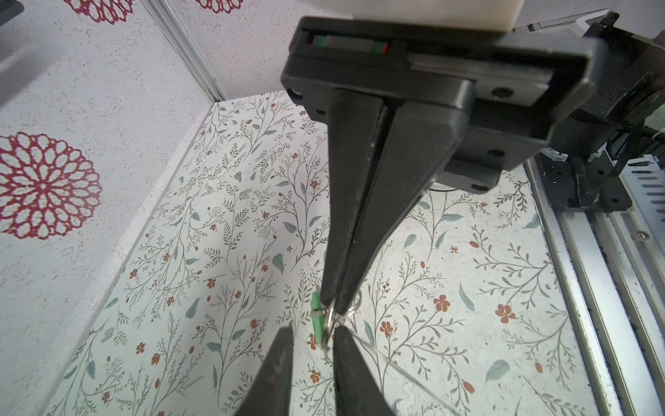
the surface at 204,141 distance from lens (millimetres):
624
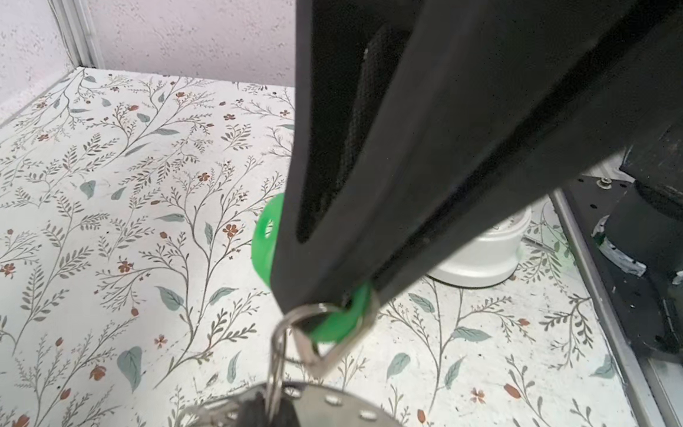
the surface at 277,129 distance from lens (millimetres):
525
